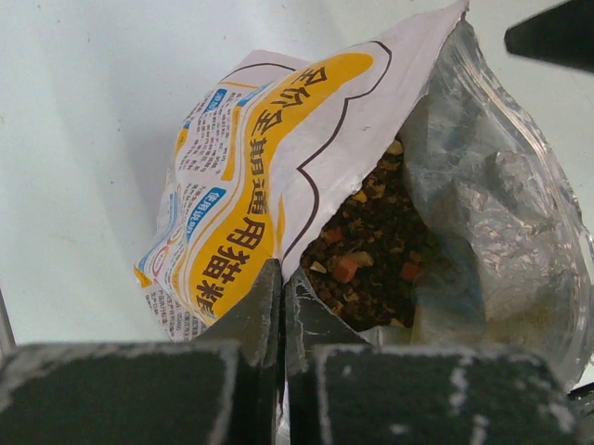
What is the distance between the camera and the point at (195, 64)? 0.439 metres.
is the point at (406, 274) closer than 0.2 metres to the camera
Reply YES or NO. NO.
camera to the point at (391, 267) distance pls It's 0.289 metres away.
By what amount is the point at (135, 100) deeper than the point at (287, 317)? The gap is 0.337 metres.
